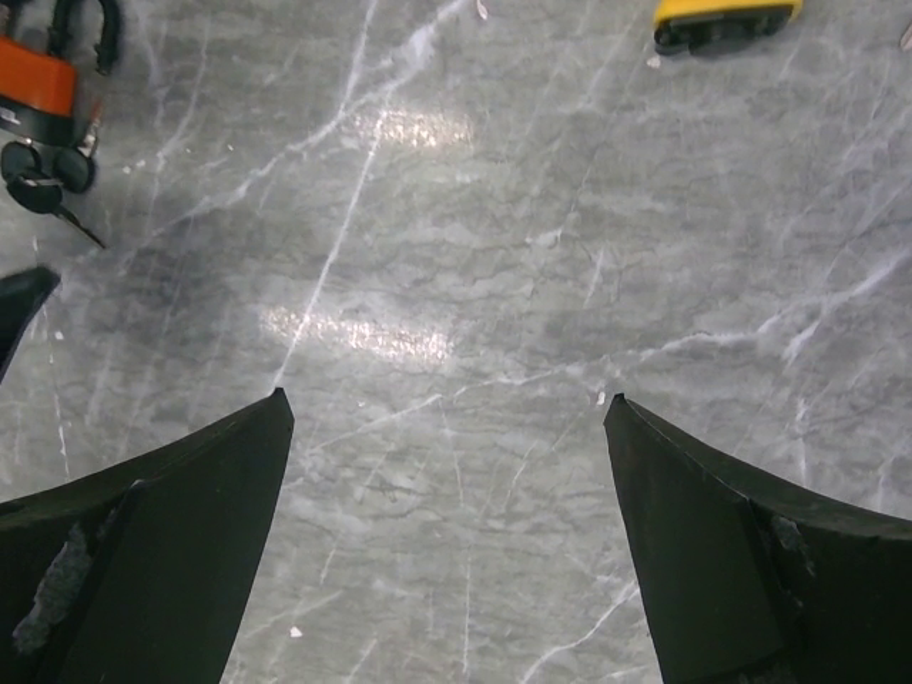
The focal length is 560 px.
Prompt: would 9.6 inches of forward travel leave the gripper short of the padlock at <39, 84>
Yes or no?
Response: no

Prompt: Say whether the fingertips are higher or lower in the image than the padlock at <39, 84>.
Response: The fingertips are lower in the image.

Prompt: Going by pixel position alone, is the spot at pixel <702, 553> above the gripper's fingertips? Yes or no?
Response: No.

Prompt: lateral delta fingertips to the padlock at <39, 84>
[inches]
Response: It comes to 8.3 inches left.

